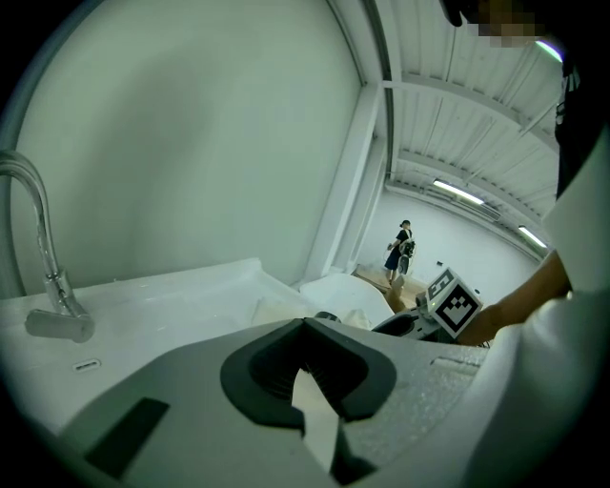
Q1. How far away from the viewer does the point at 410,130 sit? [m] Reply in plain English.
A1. Estimated at 1.621 m.

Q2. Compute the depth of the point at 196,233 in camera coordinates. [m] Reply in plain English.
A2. Its depth is about 0.400 m.

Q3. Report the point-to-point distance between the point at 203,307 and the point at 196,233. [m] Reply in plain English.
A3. Around 0.242 m.

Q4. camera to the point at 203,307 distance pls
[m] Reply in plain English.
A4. Maybe 0.291 m.

